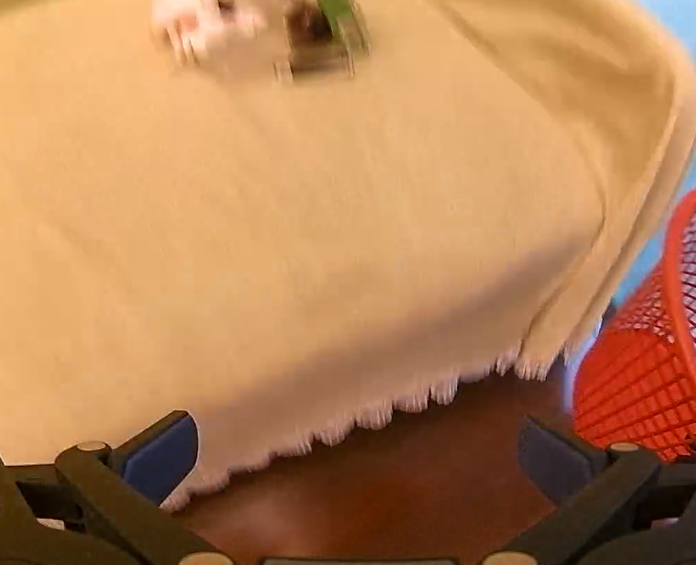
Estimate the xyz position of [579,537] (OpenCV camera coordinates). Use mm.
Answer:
(38, 42, 55)

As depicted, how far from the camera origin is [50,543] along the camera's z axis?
0.164 feet

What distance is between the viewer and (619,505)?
0.199 feet

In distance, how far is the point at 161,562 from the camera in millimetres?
53

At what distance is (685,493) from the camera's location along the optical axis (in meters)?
0.063

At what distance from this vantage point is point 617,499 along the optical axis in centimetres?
6.2

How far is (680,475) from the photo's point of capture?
6.7cm

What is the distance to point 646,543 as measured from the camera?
0.048 meters

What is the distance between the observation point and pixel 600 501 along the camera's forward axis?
0.063 m

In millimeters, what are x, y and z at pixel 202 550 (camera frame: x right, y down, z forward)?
(-24, 42, 57)

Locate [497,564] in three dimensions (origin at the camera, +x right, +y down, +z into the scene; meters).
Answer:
(0.022, 0.042, 0.052)

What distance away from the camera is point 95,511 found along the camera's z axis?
6.3cm
